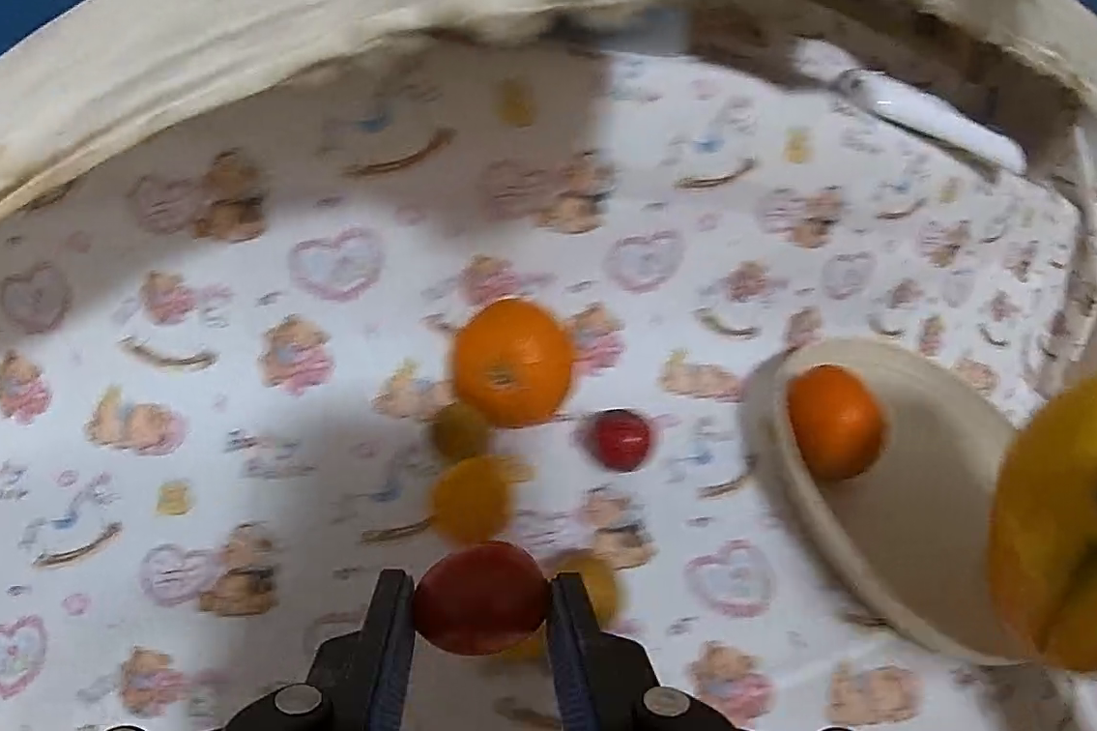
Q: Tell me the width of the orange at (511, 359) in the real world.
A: 1.9 inches.
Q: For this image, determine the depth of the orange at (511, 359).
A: 8.6 inches.
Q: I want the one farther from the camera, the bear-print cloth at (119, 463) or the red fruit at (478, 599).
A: The bear-print cloth.
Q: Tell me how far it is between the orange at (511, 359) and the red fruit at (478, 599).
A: 4.9 inches.
